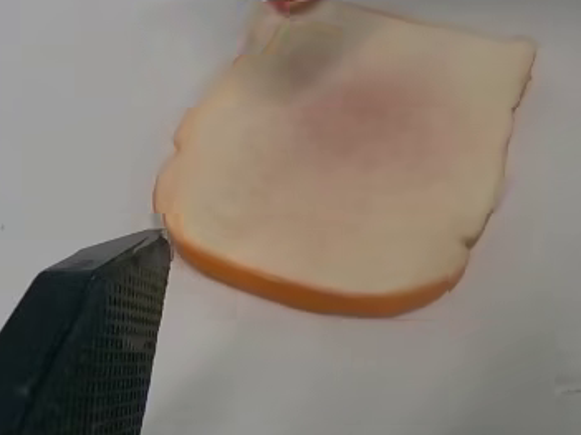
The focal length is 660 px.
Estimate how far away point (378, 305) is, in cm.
17.2
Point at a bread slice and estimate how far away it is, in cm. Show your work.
Location: (330, 186)
Opposite edges: (186, 116), (497, 196)
Apparent size = √((497 − 186)² + (196 − 116)²) = 321 px
True size ≈ 10.2 cm
Depth = focal length × true size ÷ apparent size = 660 × 10.2 ÷ 321 = 21.0 cm
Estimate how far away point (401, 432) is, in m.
0.155
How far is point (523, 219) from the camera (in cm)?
20.2
